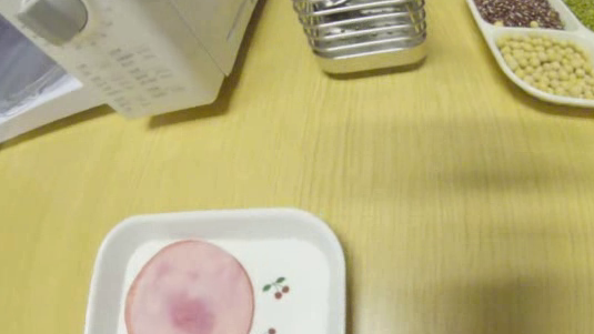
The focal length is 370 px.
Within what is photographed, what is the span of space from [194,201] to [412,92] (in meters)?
0.148

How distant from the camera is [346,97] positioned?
0.698 feet

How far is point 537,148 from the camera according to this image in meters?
0.155

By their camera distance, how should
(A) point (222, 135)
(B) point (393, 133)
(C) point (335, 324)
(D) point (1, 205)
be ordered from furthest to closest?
(D) point (1, 205), (A) point (222, 135), (B) point (393, 133), (C) point (335, 324)

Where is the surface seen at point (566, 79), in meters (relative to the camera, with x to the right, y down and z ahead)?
(0.152, -0.064, 0.155)

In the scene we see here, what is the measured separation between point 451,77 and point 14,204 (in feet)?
1.353

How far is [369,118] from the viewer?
0.199m

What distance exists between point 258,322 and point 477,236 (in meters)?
0.111

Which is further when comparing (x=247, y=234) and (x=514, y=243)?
(x=247, y=234)

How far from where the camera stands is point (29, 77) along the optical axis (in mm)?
315

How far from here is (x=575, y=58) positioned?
0.159 meters

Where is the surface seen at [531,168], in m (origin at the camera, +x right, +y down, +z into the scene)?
(0.116, -0.004, 0.151)

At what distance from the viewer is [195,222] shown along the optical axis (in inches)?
6.97

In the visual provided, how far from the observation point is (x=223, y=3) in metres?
0.234

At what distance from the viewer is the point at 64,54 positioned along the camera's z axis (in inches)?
6.98

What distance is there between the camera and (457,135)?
17.4 cm

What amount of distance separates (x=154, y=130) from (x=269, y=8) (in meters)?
0.165

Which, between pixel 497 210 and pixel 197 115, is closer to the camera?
pixel 497 210

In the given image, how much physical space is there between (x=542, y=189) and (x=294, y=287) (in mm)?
132

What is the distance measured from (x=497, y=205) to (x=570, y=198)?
0.041 meters

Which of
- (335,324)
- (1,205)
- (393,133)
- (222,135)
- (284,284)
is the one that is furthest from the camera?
(1,205)

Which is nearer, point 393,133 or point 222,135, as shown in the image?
point 393,133

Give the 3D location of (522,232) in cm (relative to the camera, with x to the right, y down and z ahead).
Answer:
(10.3, 3.0, 13.6)
